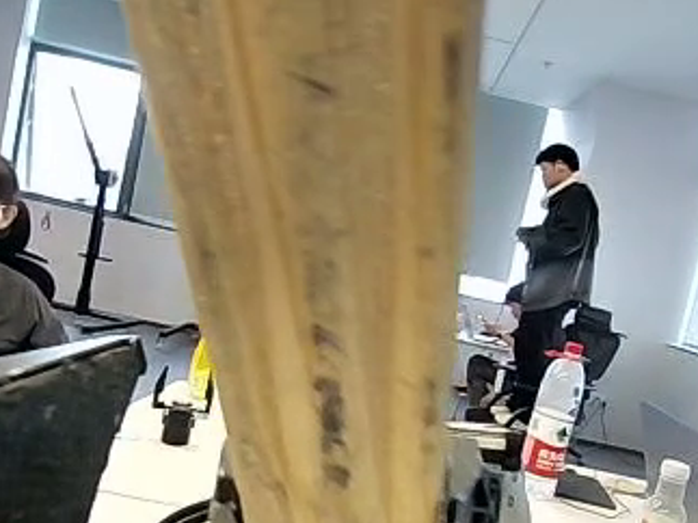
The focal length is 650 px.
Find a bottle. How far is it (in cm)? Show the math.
Position in the image: (562, 385)
Edges: (538, 474), (573, 344)
Apparent size = sqrt((573 - 538)^2 + (474 - 344)^2) = 135 px
True size: about 24.7 cm
Depth = focal length * true size / apparent size = 650 * 24.7 / 135 = 118.9 cm
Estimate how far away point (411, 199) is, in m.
0.11
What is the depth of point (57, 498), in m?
0.08
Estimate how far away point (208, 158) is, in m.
0.10
